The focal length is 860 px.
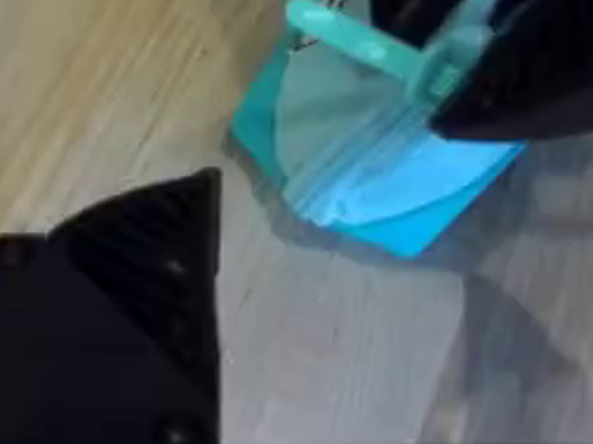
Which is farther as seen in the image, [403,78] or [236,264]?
[236,264]

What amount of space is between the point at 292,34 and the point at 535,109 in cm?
11.8

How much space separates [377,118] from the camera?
0.776ft

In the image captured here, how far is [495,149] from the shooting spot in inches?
10.39

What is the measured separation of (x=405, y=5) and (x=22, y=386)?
127mm

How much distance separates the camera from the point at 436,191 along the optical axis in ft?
0.883

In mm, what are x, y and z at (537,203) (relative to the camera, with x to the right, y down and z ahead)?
(84, -7, 308)

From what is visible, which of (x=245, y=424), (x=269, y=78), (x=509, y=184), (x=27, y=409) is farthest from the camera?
(x=509, y=184)

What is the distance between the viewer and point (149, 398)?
0.434ft

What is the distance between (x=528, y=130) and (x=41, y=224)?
6.23 inches

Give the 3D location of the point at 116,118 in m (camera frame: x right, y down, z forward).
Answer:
(-0.062, -0.036, 0.290)

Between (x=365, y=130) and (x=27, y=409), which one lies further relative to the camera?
(x=365, y=130)

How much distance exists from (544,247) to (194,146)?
0.125 meters

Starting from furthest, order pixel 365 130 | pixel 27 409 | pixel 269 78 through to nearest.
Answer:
pixel 269 78
pixel 365 130
pixel 27 409

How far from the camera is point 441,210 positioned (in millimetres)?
280

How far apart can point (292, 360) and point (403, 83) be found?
9.9 centimetres

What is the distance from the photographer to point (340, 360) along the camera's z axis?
275 mm

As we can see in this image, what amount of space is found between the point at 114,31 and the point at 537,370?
0.184 m

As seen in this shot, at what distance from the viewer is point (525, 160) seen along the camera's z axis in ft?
1.028

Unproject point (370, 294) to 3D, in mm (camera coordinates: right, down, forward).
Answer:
(24, 23, 285)

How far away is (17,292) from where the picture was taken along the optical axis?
0.150 metres

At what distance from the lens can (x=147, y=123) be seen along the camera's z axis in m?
0.291

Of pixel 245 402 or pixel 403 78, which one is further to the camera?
pixel 245 402
